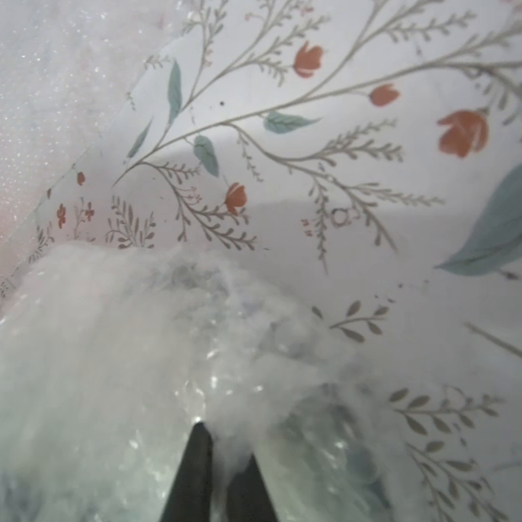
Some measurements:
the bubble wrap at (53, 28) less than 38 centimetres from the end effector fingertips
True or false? True
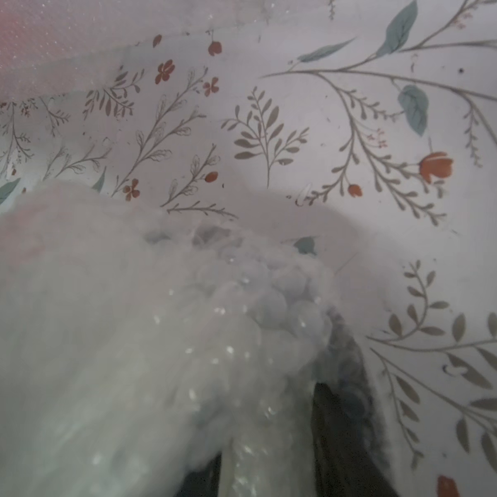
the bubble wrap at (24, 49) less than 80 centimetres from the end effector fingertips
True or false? True
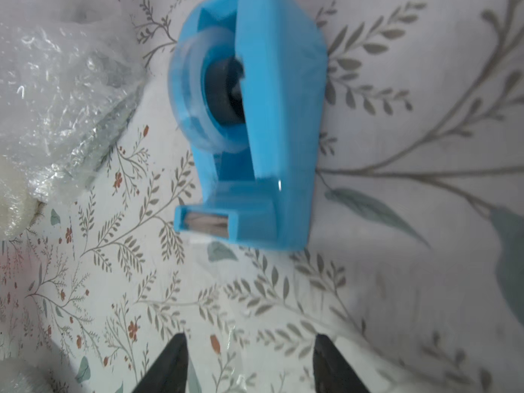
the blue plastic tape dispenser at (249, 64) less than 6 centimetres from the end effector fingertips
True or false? False
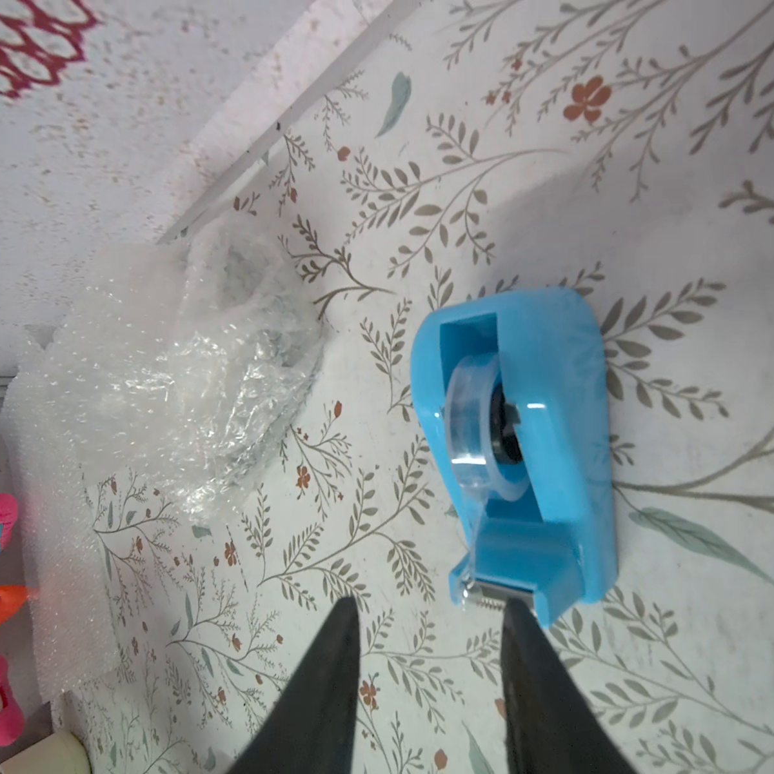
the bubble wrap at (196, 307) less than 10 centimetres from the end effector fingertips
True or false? False
